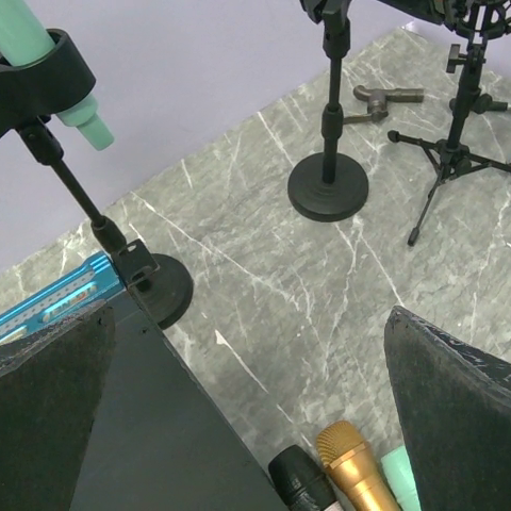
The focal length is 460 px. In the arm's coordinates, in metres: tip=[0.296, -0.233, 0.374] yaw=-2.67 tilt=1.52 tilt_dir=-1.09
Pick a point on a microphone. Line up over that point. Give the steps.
Microphone: at (343, 446)
Where the gripper would land: (303, 488)
Offset right in the image ≈ 0.038 m
Offset up in the image ≈ 0.033 m
Image right, in the arm's axes = (cos(yaw), sin(yaw)) = (cos(-2.67), sin(-2.67)) = (-0.891, -0.454)
Image up, in the arm's axes = (-sin(yaw), cos(yaw)) = (0.454, -0.891)
Move = offset right * image right + offset up * image up = 0.038 * (-0.891, -0.454) + 0.033 * (0.454, -0.891) = (-0.019, -0.047) m
New position = tip + move = (0.296, -0.233) + (-0.019, -0.047) = (0.277, -0.280) m
Length of the move = sqrt((-0.019)^2 + (-0.047)^2) = 0.051 m
Lined up already (within 0.02 m)? 0.051 >= 0.02, so no
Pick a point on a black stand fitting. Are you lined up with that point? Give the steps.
Black stand fitting: at (1, 98)
Where the gripper would land: (303, 488)
Offset right in the image ≈ -0.185 m
Offset up in the image ≈ 0.200 m
Image right, in the arm's axes = (cos(yaw), sin(yaw)) = (cos(-2.67), sin(-2.67)) = (-0.891, -0.454)
Image up, in the arm's axes = (-sin(yaw), cos(yaw)) = (0.454, -0.891)
Move = offset right * image right + offset up * image up = -0.185 * (-0.891, -0.454) + 0.200 * (0.454, -0.891) = (0.256, -0.094) m
New position = tip + move = (0.296, -0.233) + (0.256, -0.094) = (0.552, -0.327) m
Length of the move = sqrt(0.256^2 + (-0.094)^2) = 0.273 m
Lined up (within 0.02 m)? 0.273 >= 0.02, so no
